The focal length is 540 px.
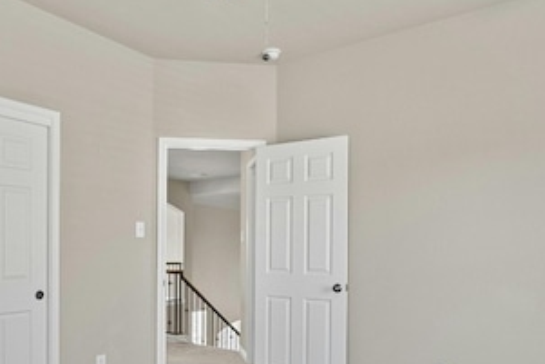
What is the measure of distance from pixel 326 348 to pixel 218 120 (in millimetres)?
2015

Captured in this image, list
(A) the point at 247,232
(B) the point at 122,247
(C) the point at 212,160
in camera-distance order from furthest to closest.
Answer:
1. (C) the point at 212,160
2. (A) the point at 247,232
3. (B) the point at 122,247

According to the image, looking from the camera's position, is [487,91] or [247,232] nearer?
[487,91]

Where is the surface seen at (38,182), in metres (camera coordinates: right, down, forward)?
(-1.53, 0.01, 3.41)

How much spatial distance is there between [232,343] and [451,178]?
5.84m

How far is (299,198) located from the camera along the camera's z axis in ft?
13.9

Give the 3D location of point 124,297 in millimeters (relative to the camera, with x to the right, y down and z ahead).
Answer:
(-1143, 891, 3944)

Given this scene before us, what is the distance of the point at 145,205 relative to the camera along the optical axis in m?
4.20

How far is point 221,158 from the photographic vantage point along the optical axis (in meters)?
8.42

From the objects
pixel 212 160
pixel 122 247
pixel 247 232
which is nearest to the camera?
pixel 122 247

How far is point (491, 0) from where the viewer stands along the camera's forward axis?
3562 mm

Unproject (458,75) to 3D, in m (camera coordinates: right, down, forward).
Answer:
(1.20, -0.68, 3.74)

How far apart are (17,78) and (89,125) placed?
1.94 feet

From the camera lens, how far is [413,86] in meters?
3.92

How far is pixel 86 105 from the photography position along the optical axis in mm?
3783

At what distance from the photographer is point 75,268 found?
142 inches

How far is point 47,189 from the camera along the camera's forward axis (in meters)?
3.46

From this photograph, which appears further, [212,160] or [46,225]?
[212,160]

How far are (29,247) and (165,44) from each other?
1.78 meters

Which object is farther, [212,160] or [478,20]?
[212,160]

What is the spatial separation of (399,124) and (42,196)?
98.7 inches

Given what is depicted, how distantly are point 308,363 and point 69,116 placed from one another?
2.51 metres

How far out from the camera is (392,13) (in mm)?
3709
